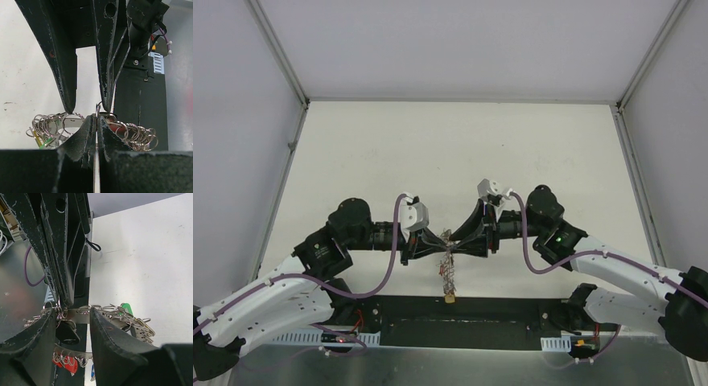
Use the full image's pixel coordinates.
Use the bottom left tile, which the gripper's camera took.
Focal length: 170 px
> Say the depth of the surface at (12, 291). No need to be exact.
52 cm
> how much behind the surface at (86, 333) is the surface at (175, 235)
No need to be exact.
11 cm
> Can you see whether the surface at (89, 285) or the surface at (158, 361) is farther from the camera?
The surface at (89, 285)
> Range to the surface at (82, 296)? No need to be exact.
44 cm
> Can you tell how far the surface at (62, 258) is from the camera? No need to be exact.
13 cm
